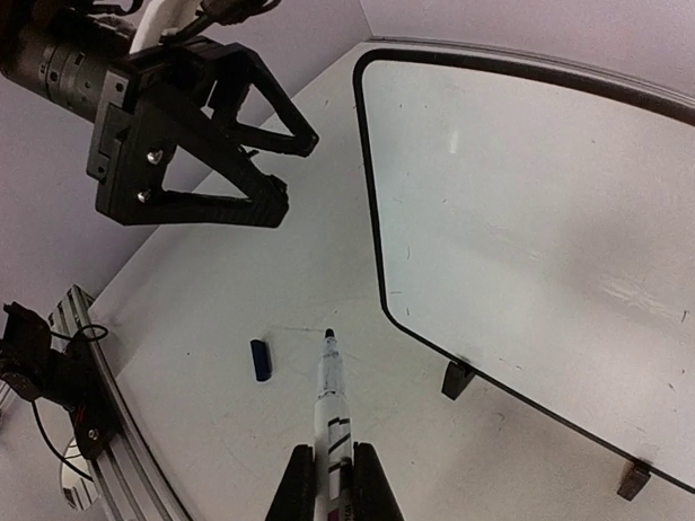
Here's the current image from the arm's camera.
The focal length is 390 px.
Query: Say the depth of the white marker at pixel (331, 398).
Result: 107 mm
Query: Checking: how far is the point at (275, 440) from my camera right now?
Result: 309 mm
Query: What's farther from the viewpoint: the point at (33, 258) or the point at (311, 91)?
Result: the point at (311, 91)
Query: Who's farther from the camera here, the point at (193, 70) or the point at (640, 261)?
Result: the point at (193, 70)
